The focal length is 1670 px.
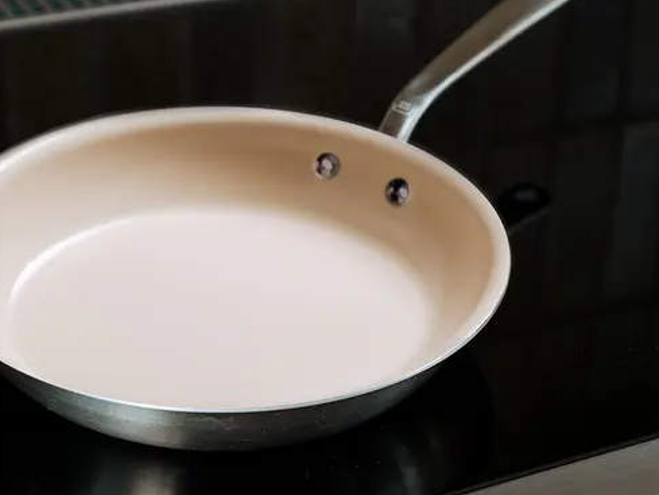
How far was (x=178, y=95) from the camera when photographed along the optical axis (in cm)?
86

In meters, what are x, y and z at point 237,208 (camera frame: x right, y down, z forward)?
(-0.04, -0.02, 0.77)

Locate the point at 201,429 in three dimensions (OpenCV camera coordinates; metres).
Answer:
(-0.04, 0.06, 0.58)

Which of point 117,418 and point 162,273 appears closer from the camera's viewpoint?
point 117,418

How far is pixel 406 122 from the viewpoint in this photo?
0.79 m

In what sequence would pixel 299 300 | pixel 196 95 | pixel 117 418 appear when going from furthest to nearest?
1. pixel 196 95
2. pixel 299 300
3. pixel 117 418

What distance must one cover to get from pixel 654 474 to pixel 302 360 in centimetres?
15

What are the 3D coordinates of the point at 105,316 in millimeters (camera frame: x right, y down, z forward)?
(-92, 28, 690)

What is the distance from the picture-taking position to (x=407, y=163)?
2.41ft

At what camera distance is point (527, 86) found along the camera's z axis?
89 centimetres

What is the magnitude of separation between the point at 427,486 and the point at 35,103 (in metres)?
0.35

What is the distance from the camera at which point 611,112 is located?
865 millimetres

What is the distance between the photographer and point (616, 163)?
819 mm

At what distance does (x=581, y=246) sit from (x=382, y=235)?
0.09m

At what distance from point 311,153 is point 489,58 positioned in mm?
193

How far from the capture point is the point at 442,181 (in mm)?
715

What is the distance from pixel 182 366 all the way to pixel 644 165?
0.28m

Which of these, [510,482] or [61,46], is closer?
[510,482]

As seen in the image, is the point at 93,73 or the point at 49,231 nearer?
the point at 49,231

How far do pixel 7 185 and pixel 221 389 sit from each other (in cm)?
14

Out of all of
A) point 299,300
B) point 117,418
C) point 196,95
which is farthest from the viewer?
point 196,95

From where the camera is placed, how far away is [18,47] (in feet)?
2.97

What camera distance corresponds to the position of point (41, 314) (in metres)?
0.69
